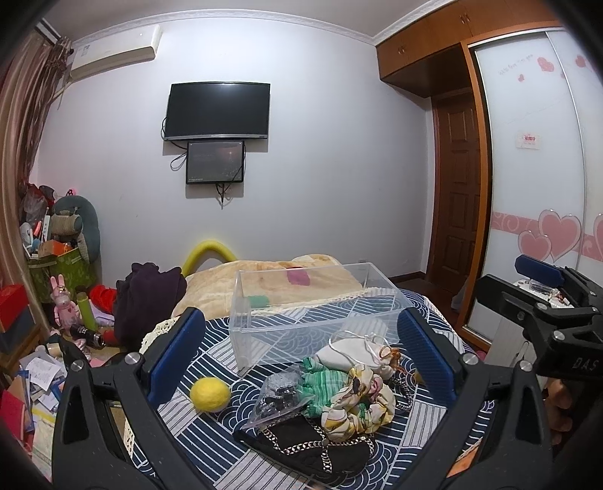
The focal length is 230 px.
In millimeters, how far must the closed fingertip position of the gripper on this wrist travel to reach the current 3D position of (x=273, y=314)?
282

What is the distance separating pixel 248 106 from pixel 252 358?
1.58 metres

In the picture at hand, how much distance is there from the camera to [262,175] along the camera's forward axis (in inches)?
62.05

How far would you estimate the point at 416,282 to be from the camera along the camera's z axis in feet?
7.31

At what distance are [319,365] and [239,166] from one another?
4.704 ft

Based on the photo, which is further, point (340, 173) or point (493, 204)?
point (340, 173)

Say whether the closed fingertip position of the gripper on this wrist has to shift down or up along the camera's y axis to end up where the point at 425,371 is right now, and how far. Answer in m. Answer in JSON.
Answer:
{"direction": "down", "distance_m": 0.019}

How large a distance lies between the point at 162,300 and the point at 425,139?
2593mm

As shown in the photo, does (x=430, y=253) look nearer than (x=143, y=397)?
No

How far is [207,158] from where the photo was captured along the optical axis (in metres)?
1.35

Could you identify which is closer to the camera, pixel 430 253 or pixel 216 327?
pixel 216 327

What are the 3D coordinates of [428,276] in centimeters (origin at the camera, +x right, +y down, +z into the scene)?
(137.6, 35.1, 224.6)

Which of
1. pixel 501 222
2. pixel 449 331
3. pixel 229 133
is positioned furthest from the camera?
pixel 229 133

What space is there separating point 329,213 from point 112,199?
1678mm

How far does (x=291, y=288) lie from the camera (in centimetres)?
41.8

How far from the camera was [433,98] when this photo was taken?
6.018ft

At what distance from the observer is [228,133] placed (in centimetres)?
136.6

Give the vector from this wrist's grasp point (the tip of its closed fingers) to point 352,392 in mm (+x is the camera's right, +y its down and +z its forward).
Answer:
(47, 104, 50)

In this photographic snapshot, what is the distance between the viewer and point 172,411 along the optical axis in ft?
0.63

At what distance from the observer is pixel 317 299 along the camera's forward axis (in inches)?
17.26

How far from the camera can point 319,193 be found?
5.745 ft

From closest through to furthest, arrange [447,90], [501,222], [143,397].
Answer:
[143,397], [501,222], [447,90]

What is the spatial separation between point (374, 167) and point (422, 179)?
65.9cm

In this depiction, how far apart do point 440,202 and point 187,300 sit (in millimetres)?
2320

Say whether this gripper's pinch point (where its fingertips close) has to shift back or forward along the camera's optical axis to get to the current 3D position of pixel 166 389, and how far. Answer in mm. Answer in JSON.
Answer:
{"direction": "back", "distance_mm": 67}

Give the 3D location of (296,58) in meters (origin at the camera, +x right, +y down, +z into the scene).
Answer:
(-0.046, -1.492, 1.428)

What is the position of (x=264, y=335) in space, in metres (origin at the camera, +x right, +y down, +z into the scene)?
(-0.045, 0.110, 0.259)
